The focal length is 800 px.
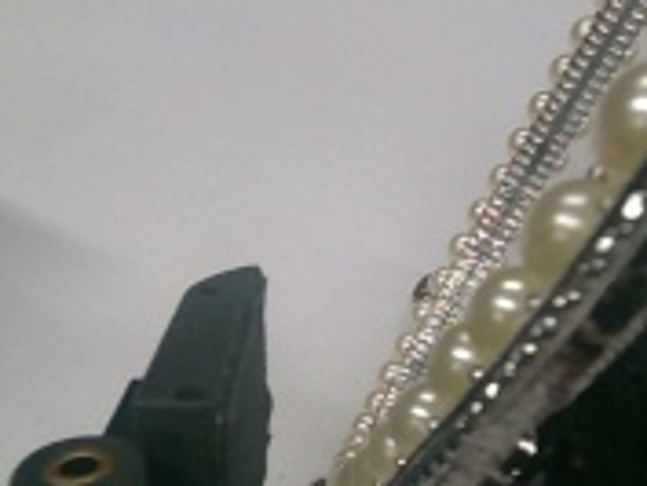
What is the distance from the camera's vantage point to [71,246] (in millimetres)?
218

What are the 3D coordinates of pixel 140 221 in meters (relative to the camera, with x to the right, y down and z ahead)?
(-0.051, -0.006, 0.222)

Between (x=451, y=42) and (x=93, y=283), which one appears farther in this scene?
(x=451, y=42)

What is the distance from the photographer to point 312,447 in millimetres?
160

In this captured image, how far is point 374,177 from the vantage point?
223 millimetres

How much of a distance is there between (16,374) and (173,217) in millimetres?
60

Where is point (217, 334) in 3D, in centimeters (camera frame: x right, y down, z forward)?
(-1.1, 1.0, 8.4)

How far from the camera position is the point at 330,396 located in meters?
0.170

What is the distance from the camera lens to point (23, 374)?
0.186 meters

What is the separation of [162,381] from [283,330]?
11.1 centimetres

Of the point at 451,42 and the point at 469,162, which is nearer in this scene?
the point at 469,162

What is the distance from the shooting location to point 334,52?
0.274 m

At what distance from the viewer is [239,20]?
0.302 metres

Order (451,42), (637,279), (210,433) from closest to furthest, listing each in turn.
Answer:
(637,279)
(210,433)
(451,42)

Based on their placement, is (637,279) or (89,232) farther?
(89,232)

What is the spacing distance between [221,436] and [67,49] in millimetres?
265

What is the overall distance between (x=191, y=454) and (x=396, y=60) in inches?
8.44

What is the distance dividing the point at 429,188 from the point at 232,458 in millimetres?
152

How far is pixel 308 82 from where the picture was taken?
0.865 ft

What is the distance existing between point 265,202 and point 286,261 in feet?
0.082

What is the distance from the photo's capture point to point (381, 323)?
183mm

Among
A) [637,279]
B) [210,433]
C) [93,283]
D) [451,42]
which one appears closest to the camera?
[637,279]

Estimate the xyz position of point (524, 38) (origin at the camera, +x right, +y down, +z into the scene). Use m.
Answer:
(0.067, -0.068, 0.266)
